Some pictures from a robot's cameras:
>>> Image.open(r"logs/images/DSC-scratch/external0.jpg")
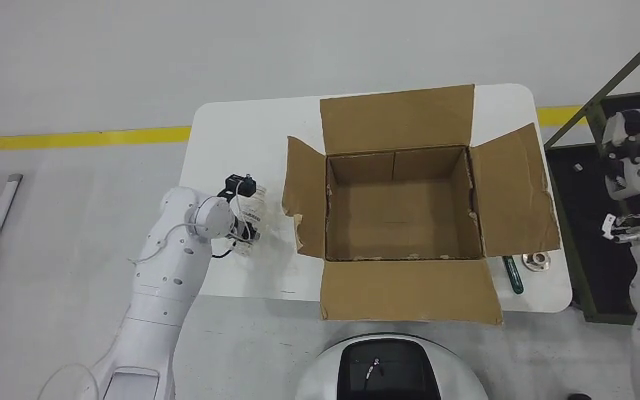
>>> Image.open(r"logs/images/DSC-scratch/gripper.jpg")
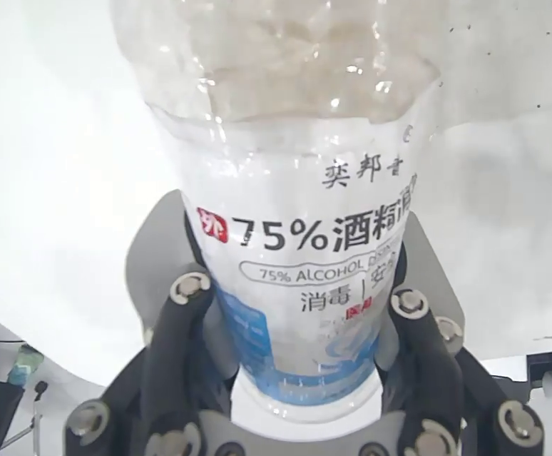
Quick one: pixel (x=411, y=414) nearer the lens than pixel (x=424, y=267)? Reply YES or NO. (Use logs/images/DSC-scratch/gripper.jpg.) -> YES
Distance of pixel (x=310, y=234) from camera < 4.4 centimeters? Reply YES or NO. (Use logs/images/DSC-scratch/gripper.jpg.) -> NO
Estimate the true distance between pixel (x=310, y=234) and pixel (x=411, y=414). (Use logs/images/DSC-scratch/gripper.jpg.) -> 4.0 centimeters
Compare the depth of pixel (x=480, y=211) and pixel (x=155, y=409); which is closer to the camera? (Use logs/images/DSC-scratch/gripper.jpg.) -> pixel (x=155, y=409)
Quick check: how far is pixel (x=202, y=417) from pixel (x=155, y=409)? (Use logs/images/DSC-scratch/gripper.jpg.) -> 1.0 centimeters
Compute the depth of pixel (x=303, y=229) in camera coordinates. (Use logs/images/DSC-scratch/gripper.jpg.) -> 6.8 centimeters
